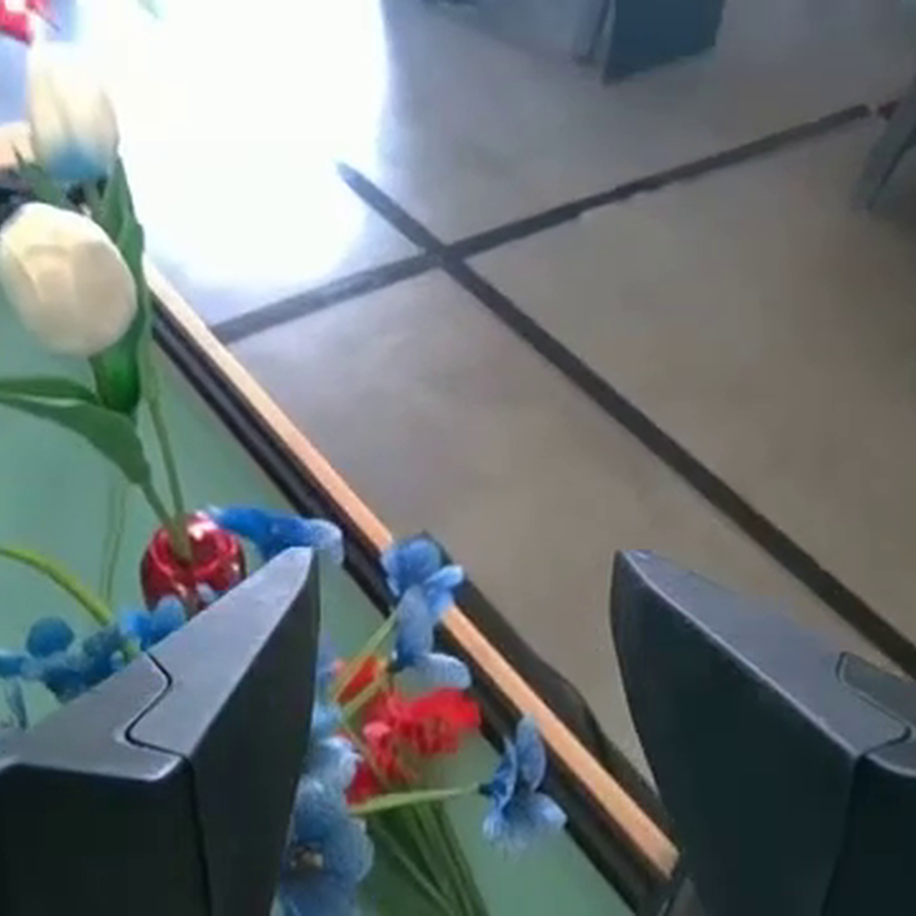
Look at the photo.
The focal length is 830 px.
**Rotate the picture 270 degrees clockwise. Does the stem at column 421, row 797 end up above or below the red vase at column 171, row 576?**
Above

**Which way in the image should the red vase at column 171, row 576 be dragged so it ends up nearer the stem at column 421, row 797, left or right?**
Right

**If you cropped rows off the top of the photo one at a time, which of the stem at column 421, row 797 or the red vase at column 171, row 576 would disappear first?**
The red vase

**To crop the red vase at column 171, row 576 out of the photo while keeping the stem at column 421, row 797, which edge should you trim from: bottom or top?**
Top

